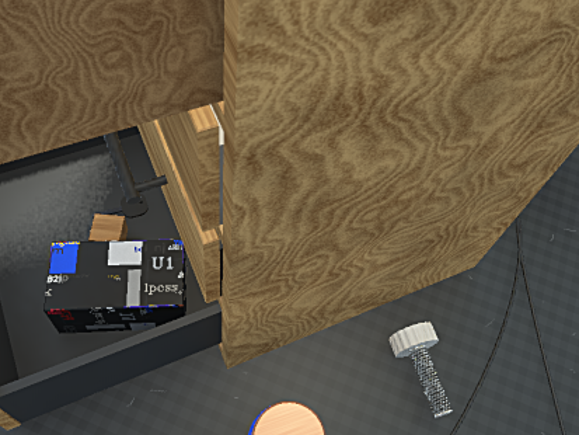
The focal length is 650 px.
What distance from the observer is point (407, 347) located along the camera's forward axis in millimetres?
672

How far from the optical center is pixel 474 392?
2.282 feet

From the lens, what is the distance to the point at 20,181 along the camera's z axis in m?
0.745

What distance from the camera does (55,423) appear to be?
0.650m

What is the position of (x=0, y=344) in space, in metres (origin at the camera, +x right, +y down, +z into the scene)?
(-0.265, 0.116, 0.616)

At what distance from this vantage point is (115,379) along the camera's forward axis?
0.640 meters

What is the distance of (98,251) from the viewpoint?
2.099 ft

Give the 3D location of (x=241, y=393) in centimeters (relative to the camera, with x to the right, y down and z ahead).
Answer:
(-4.8, 17.8, 67.8)

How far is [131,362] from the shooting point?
61.6cm

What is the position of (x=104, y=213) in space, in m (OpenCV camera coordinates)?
(-0.205, -0.004, 0.732)

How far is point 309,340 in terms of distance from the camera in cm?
70.9

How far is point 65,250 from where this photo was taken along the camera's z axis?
25.09 inches
